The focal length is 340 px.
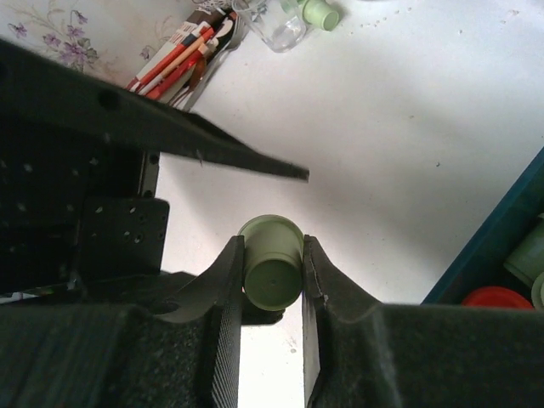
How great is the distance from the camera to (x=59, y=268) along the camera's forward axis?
155 millimetres

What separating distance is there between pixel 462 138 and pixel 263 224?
0.208 metres

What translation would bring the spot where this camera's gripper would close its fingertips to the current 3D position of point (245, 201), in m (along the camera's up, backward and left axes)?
(0.023, -0.221, 0.027)

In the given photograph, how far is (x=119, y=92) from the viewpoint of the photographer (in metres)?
0.129

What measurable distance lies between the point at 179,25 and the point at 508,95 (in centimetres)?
60.3

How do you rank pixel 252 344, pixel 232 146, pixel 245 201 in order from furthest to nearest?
pixel 245 201 > pixel 252 344 > pixel 232 146

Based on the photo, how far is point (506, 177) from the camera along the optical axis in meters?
0.240

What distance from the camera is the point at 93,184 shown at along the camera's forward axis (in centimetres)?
16.6

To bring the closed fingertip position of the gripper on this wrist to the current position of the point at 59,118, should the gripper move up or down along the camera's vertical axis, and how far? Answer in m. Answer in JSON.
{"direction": "up", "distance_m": 0.050}

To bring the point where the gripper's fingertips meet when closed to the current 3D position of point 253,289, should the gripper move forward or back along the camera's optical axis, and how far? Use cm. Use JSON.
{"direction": "back", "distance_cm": 2.4}

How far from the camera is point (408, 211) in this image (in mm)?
269

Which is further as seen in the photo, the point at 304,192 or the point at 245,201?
the point at 245,201

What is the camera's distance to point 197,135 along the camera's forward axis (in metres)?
0.140

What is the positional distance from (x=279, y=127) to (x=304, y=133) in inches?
1.56

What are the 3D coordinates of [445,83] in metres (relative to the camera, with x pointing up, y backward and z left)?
(0.110, -0.297, -0.154)

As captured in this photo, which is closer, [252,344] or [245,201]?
[252,344]

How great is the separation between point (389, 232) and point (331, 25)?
0.278 meters

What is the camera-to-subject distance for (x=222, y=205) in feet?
1.268

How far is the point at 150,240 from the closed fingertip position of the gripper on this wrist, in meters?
0.077

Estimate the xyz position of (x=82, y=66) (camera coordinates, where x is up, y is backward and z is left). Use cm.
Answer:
(25.7, -61.0, 35.4)

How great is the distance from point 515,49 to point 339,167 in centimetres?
17.2

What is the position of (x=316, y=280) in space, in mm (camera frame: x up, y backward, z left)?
(-21, -94, -12)

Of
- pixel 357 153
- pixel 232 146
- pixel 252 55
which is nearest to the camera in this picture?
pixel 232 146

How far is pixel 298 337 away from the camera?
0.274 metres

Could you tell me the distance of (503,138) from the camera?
252 millimetres

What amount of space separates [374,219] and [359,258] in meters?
0.036

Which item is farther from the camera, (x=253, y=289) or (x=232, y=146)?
(x=232, y=146)
